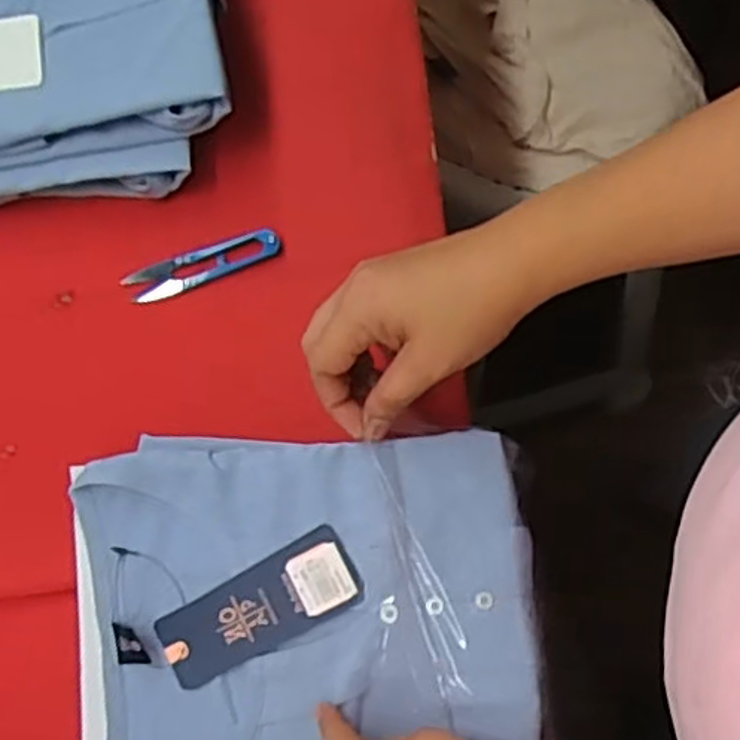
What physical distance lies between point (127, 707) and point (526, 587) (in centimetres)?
24.1

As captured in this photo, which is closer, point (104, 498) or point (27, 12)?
point (104, 498)

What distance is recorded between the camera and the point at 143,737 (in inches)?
19.29

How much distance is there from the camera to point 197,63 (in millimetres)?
580

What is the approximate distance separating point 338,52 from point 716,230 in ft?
1.145

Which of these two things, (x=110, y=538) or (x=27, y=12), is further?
(x=27, y=12)

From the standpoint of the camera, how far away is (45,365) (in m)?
0.592

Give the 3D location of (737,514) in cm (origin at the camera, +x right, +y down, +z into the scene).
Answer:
(14.6, 5.7, 32.7)

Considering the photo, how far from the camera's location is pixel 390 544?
1.616 feet

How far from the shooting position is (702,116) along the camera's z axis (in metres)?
0.411

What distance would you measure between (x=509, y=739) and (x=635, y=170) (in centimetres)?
31.1

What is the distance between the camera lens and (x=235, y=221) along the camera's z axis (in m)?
0.606

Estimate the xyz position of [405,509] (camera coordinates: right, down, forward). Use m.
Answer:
(0.021, 0.082, 0.495)

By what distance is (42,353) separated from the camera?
59.4cm

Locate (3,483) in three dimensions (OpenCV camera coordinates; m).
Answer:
(-0.228, 0.074, 0.564)

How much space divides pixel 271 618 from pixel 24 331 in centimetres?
25.6

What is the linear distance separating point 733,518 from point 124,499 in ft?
1.129

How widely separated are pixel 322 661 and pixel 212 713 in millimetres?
70

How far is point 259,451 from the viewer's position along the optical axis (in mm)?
518

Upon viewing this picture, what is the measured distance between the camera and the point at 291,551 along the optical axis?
1.650ft
